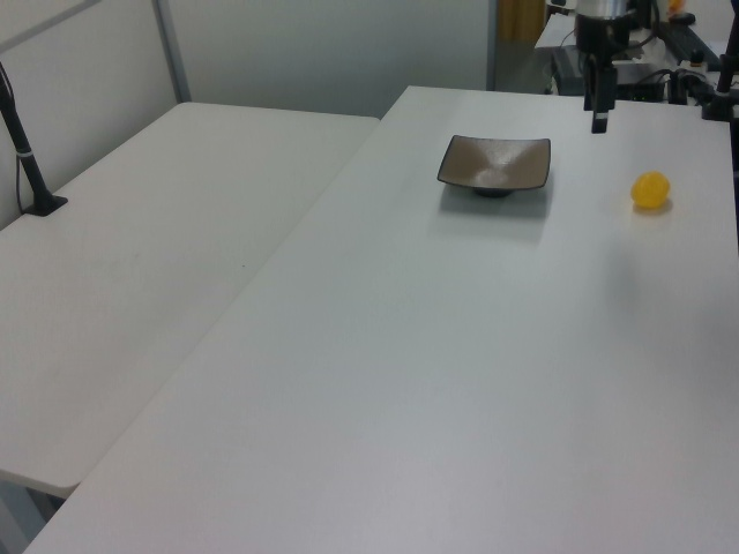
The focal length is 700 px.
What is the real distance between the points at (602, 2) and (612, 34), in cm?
4.9
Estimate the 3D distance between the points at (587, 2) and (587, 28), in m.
0.037
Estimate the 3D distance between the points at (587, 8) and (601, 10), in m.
0.020
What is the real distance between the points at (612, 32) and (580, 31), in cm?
4.7
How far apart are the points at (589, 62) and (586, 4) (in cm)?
10.6
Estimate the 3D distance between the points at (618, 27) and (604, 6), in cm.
4.0
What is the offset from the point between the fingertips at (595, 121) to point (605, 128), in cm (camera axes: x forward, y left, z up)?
-4.6, -0.1, -2.1
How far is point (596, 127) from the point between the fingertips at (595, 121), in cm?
5.9
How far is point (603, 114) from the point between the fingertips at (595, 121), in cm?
6.6
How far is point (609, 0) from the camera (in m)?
0.966
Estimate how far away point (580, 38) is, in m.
1.027
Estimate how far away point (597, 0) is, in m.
0.971
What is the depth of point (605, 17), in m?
0.991
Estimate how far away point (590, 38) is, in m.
1.010
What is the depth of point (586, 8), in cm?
98.8
